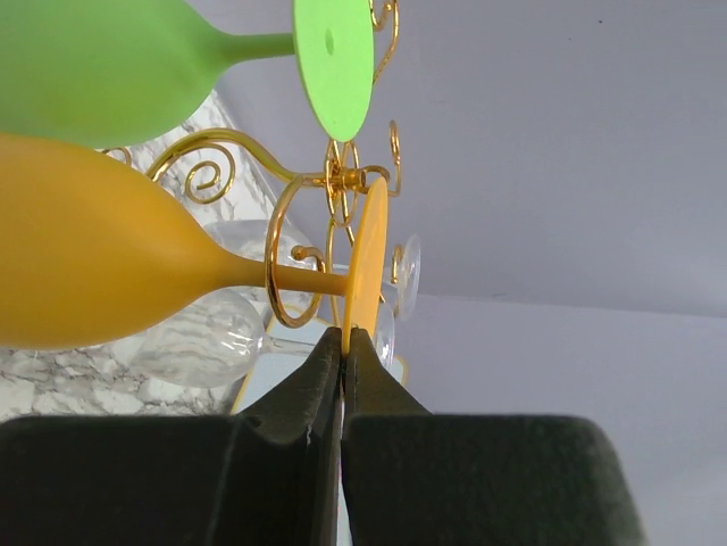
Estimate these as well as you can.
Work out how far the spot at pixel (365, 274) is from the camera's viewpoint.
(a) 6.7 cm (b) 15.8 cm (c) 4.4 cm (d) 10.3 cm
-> b
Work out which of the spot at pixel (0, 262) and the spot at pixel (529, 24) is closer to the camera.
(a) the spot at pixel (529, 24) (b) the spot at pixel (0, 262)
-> b
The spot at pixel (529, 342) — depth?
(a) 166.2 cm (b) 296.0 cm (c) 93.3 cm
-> c
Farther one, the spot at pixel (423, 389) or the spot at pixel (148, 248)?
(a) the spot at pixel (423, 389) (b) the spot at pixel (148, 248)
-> a
